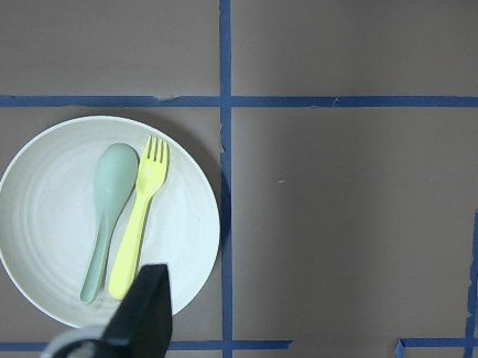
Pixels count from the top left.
Straight-line range from the fingertips to the spoon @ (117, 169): 0.338 m.
The side of the gripper that the off-white plate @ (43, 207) is on is the left.
In this image, the depth of the off-white plate is roughly 0.470 m.
